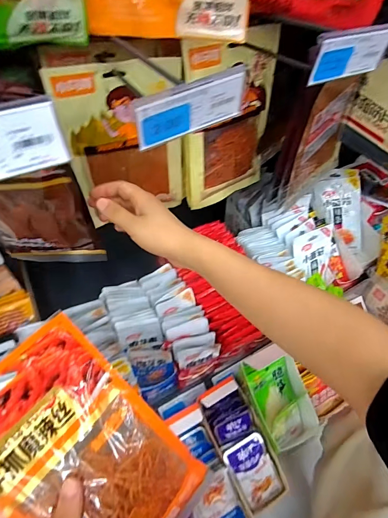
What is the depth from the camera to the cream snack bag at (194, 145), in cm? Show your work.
Opposite edges: (208, 40), (211, 205)
Real size parallel to the image plane ≈ 26.1 cm
Apparent size = √((211 - 208)² + (205 - 40)²) = 165 px
Focal length ≈ 340 px
Distance = focal length · real size / apparent size = 340 · 26.1 / 165 = 53.8 cm
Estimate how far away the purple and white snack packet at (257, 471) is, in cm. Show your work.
Opposite edges: (238, 441), (272, 501)
Real size parallel to the image plane ≈ 11.2 cm
Apparent size = √((272 - 238)² + (501 - 441)²) = 69 px
Distance = focal length · real size / apparent size = 340 · 11.2 / 69 = 55.2 cm
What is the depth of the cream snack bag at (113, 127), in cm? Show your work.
Opposite edges: (87, 63), (87, 198)
Real size parallel to the image plane ≈ 19.4 cm
Apparent size = 198 - 63 = 135 px
Distance = focal length · real size / apparent size = 340 · 19.4 / 135 = 48.9 cm
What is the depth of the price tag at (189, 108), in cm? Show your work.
Opposite edges: (136, 126), (244, 89)
Real size parallel to the image plane ≈ 9.3 cm
Apparent size = √((244 - 136)² + (126 - 89)²) = 114 px
Distance = focal length · real size / apparent size = 340 · 9.3 / 114 = 27.7 cm
